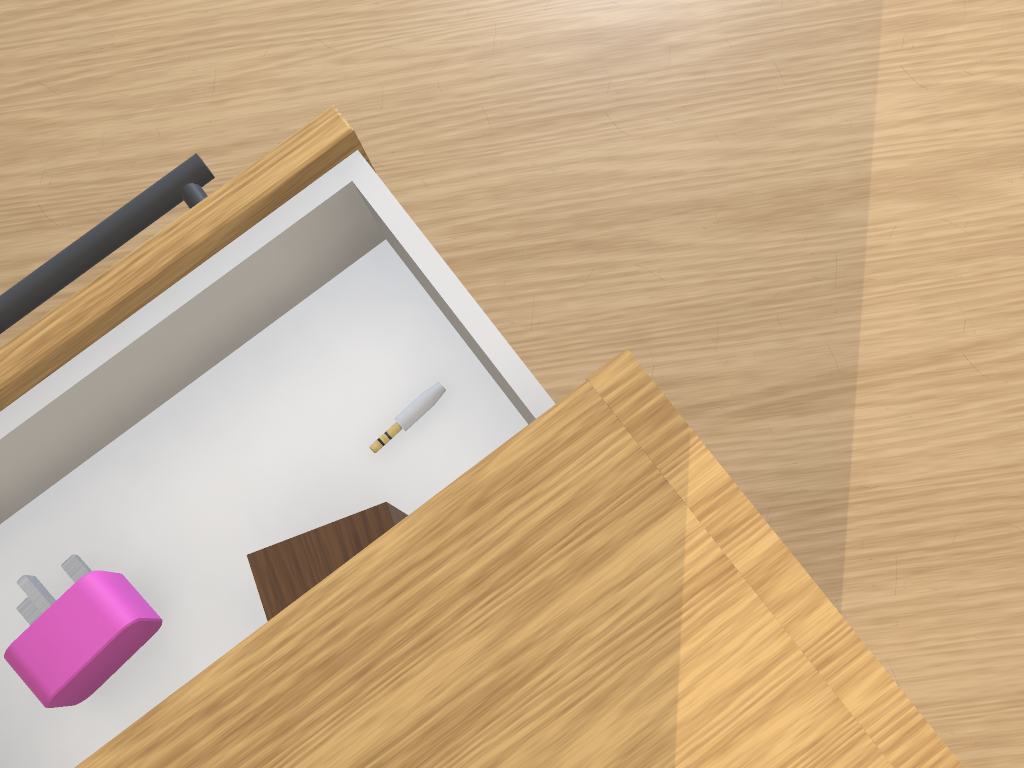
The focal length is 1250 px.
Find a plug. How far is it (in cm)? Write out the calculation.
Pixel: (78, 633)
Opposite edges: (26, 575), (112, 674)
Size in pixels = sqrt((112 - 26)**2 + (674 - 575)**2) = 131 px
Real size ~ 4.7 cm
Distance = focal length * real size / size in pixels = 1250 * 4.7 / 131 = 44.8 cm
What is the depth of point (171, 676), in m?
0.457
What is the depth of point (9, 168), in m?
0.846
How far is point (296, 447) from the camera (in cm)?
47.1
